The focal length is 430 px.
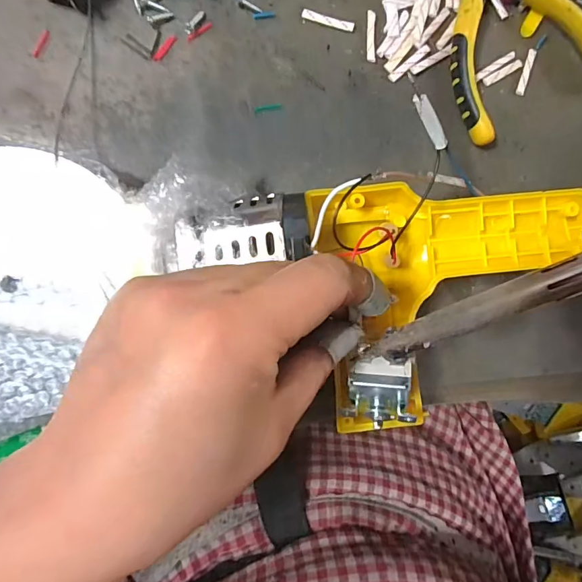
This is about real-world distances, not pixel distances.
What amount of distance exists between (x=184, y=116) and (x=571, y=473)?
997 millimetres

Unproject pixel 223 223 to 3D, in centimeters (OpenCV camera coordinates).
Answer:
(-2.6, -2.8, 17.8)

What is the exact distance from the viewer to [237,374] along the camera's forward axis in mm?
121

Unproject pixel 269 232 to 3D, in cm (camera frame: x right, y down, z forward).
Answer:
(-0.8, -2.5, 17.8)

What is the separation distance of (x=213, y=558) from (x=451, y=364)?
0.177 meters

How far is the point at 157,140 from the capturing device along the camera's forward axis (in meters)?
0.223

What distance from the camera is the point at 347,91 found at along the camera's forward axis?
0.222m

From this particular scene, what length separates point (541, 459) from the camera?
89.0 centimetres

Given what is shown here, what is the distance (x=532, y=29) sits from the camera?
22.1cm

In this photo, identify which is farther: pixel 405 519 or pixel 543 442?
pixel 543 442

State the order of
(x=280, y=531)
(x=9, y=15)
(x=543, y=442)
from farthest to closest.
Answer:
(x=543, y=442), (x=280, y=531), (x=9, y=15)

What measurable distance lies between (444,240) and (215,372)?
14.1cm

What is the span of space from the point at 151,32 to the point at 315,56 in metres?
0.084

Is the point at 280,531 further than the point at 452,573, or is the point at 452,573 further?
the point at 280,531

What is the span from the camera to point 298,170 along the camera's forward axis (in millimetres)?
227

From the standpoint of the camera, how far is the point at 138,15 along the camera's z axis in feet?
0.707

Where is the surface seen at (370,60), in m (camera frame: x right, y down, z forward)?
(0.044, -0.127, 0.220)

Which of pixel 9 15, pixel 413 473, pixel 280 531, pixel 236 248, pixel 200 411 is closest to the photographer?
pixel 200 411

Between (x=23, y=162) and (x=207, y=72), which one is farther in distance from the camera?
(x=207, y=72)

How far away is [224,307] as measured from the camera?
4.83 inches

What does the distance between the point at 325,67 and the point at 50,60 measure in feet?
0.450

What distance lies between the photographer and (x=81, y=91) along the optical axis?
0.220m

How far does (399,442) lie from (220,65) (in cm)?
27.5
